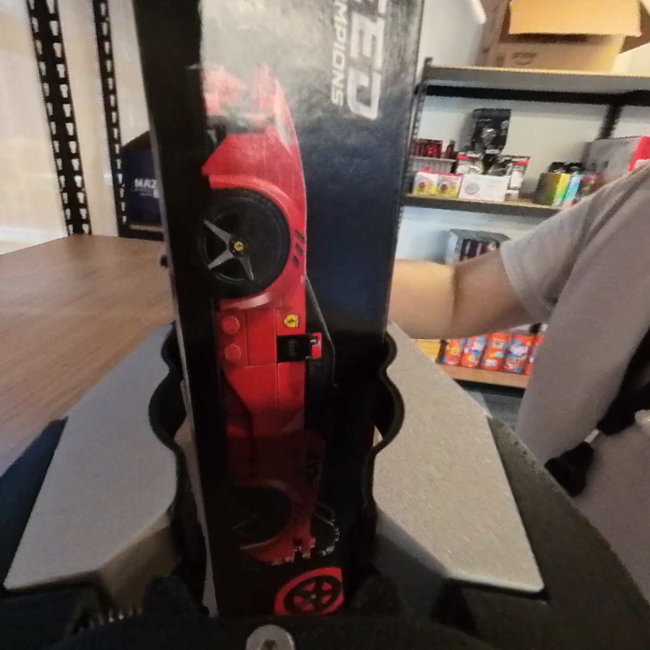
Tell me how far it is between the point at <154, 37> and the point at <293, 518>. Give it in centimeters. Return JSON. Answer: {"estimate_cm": 12.7}
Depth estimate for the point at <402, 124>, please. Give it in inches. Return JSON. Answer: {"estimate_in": 3.7}
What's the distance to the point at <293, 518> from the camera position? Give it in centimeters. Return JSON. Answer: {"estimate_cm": 12.9}
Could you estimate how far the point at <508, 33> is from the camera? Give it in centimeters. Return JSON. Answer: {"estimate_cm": 231.2}
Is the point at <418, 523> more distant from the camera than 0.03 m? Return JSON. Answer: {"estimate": true}
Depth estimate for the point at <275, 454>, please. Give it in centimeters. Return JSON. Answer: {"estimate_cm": 11.7}
